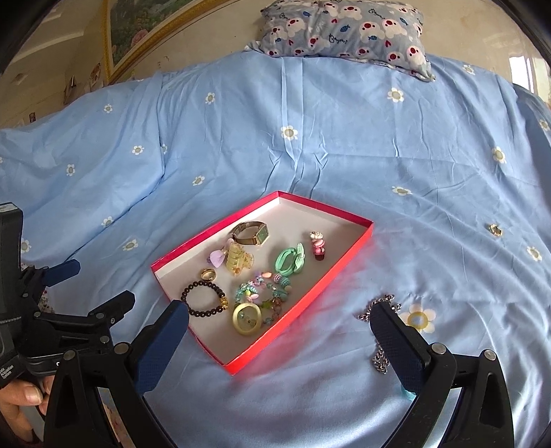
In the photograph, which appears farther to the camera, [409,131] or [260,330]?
[409,131]

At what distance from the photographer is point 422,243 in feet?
0.89

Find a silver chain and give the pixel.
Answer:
[380, 360]

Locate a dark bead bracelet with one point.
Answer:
(202, 298)

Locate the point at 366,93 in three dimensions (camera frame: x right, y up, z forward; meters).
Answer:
(0.243, 0.358, 0.478)

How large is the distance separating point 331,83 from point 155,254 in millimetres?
615

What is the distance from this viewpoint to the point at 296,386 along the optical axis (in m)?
0.15

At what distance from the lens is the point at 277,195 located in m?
0.45

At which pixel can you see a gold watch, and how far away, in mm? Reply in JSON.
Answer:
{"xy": [250, 233], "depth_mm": 374}

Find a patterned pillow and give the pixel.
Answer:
(348, 28)

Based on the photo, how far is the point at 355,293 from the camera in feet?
0.77

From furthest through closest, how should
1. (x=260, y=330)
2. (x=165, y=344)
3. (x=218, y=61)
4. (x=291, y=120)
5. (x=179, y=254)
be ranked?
(x=218, y=61) → (x=291, y=120) → (x=179, y=254) → (x=260, y=330) → (x=165, y=344)

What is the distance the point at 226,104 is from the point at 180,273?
551mm

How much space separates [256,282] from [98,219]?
0.63 meters

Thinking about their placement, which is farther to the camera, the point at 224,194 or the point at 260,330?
the point at 224,194

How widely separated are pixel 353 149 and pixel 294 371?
50.8 centimetres

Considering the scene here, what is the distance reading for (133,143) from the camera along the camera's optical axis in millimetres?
709

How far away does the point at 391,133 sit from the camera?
1.532ft

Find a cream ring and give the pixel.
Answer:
(246, 318)

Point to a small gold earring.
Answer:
(494, 229)

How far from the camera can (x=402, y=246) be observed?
283mm

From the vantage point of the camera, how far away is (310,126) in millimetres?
547

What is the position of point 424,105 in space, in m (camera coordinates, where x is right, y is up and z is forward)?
(0.391, 0.322, 0.414)
